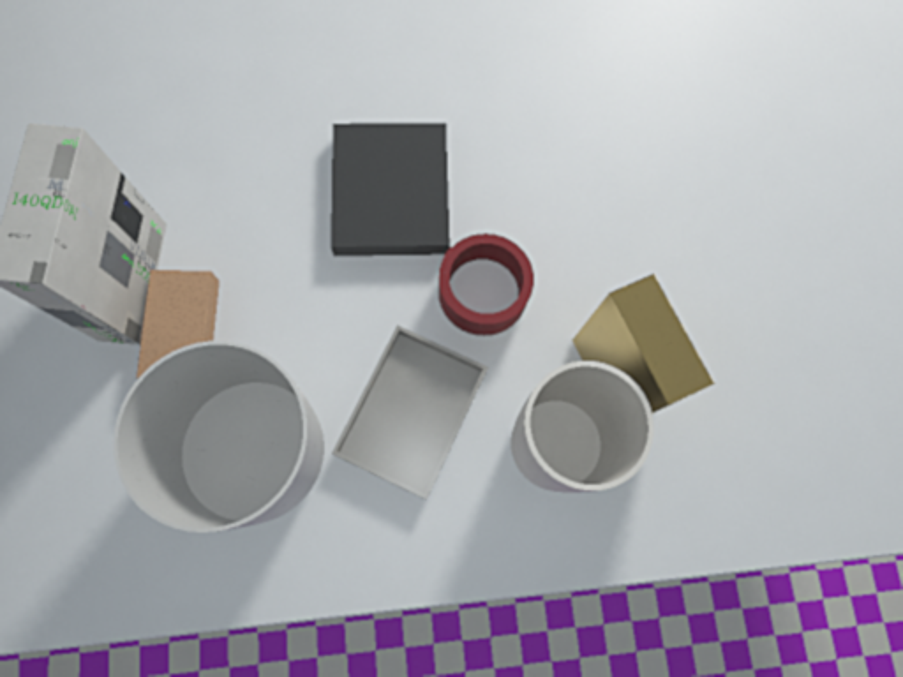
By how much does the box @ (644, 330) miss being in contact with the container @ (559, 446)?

1cm

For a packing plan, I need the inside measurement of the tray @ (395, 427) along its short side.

10cm

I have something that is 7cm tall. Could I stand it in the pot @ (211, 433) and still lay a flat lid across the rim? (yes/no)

yes

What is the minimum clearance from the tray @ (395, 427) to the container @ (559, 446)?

5cm

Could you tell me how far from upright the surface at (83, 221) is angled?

0 degrees

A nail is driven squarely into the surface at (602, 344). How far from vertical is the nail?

90 degrees

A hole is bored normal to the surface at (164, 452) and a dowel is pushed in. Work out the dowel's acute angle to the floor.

3 degrees

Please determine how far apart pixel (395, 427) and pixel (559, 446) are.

17cm

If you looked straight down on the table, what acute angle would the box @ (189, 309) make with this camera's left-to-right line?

89 degrees

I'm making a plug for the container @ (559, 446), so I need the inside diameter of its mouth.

10cm

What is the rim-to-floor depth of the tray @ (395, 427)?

2cm

